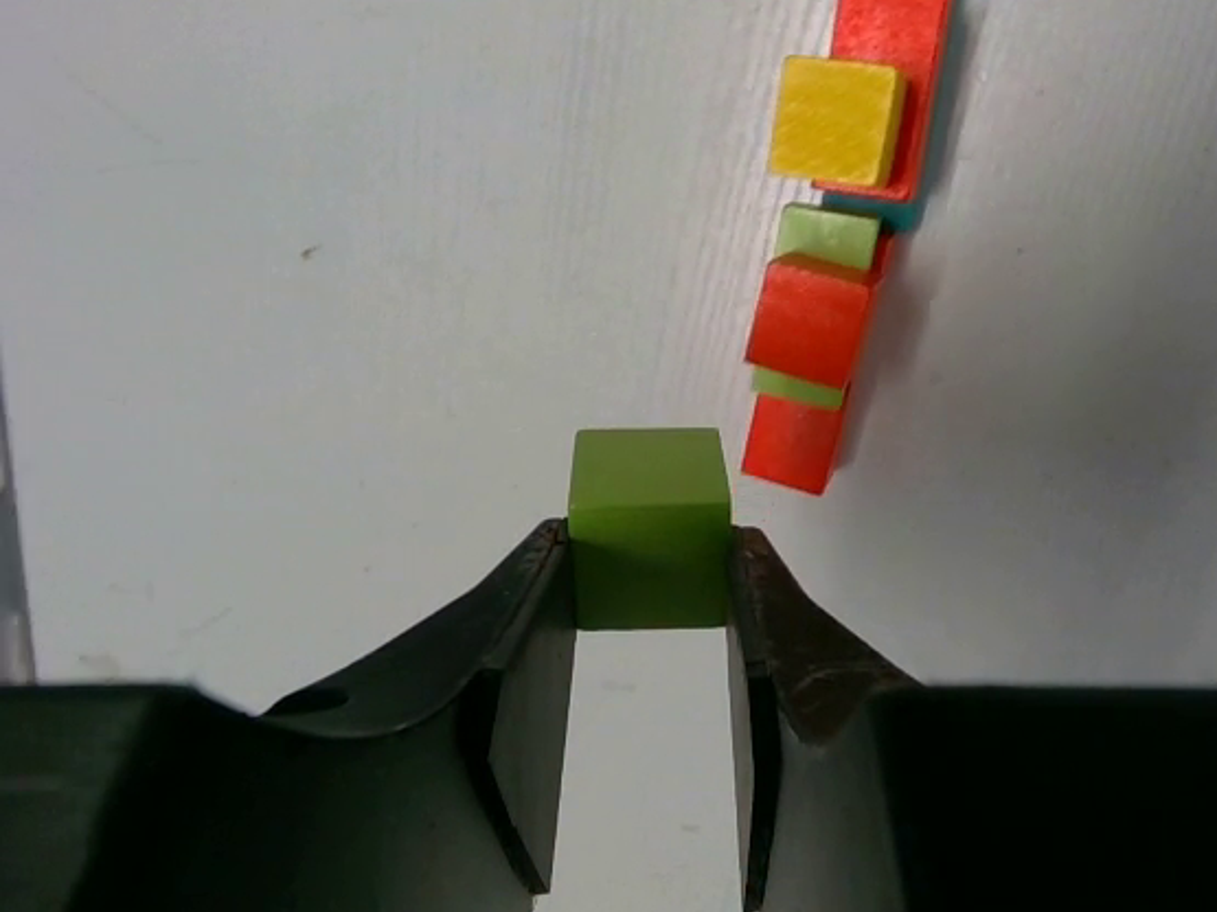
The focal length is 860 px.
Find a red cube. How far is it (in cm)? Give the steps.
Pixel: (808, 321)
Edges: (795, 376), (825, 261)
Size in the image = √((825 − 795)² + (376 − 261)²) = 119 px
Real size ≈ 2.7 cm
Distance from the camera = focal length × real size / size in the image = 860 × 2.7 / 119 = 19.5 cm
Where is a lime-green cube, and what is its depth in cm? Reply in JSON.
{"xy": [650, 525], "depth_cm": 13.4}
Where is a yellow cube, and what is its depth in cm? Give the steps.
Pixel: (834, 117)
Edges: (776, 113), (896, 129)
Size in the image = √((896 − 776)² + (129 − 113)²) = 121 px
Real size ≈ 2.6 cm
Distance from the camera = focal length × real size / size in the image = 860 × 2.6 / 121 = 18.5 cm
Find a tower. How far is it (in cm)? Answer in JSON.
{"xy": [845, 244], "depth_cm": 21.5}
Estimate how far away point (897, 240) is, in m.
0.24
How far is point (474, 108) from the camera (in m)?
0.27
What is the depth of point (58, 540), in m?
0.40
